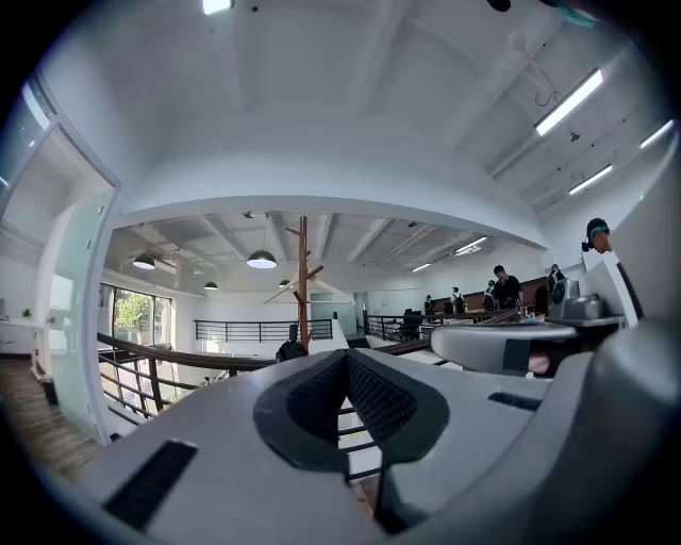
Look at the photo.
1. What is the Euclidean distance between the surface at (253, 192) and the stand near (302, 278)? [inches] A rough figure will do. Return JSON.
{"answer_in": 39}
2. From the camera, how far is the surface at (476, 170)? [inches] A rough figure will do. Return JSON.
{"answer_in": 84}
